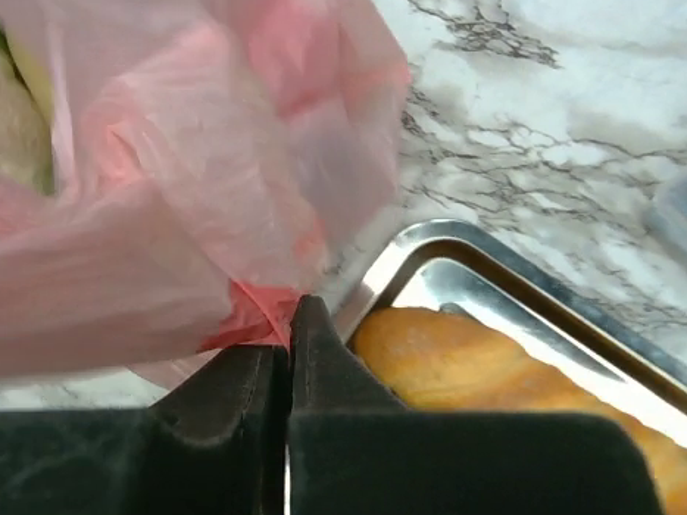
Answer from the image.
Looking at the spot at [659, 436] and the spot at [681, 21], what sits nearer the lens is the spot at [659, 436].
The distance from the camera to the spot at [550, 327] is 315 mm.
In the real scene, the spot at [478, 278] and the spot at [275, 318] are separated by 219 mm, point to point.
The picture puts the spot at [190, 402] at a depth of 81 mm.
